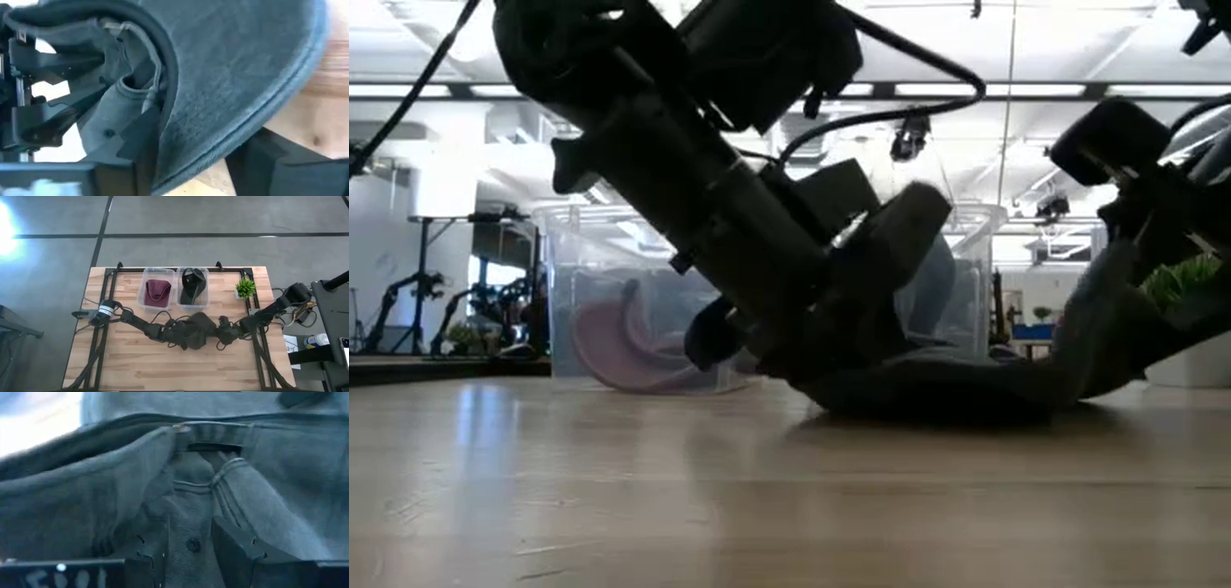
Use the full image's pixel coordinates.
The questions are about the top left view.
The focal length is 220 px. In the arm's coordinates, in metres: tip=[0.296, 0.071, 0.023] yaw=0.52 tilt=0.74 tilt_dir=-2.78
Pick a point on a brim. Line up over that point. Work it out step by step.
Brim: pixel (239, 61)
Spot straight below the gripper: (193, 118)
Offset right in the image ≈ 0.018 m
Offset up in the image ≈ 0.030 m
Image right, in the arm's axes = (cos(yaw), sin(yaw)) = (cos(0.52), sin(0.52)) = (0.868, 0.497)
Image up, in the arm's axes = (-sin(yaw), cos(yaw)) = (-0.497, 0.868)
Move = offset right · image right + offset up · image up = 0.018 · (0.868, 0.497) + 0.030 · (-0.497, 0.868) = (0.001, 0.035) m
Target = tip + move = (0.296, 0.071) + (0.001, 0.035) = (0.297, 0.106) m
Length of the move = √(0.001² + 0.035²) = 0.035 m
Lined up before the move (within 0.02 m)? 0.035 ≥ 0.02, so no
